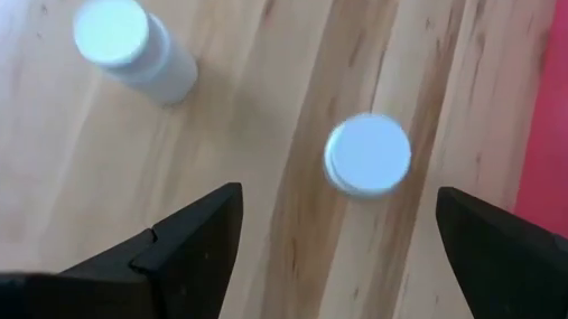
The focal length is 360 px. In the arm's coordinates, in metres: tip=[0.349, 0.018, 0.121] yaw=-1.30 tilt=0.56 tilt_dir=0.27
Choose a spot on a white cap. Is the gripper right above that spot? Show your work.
White cap: pixel (369, 153)
Spot straight below the gripper: (331, 212)
Gap right in the image ≈ 0.015 m
Gap up in the image ≈ 0.024 m
Image right, in the arm's axes = (cos(yaw), sin(yaw)) = (cos(-1.30), sin(-1.30)) = (0.267, -0.964)
Image up, in the arm's axes = (-sin(yaw), cos(yaw)) = (0.964, 0.267)
Move = gap right × image right + gap up × image up = 0.015 × (0.267, -0.964) + 0.024 × (0.964, 0.267) = (0.027, -0.008) m
Goal = tip + move = (0.349, 0.018) + (0.027, -0.008) = (0.376, 0.010) m
Distance to move = √(0.027² + (-0.008)²) = 0.028 m
Lined up (within 0.02 m)? 0.028 ≥ 0.02, so no
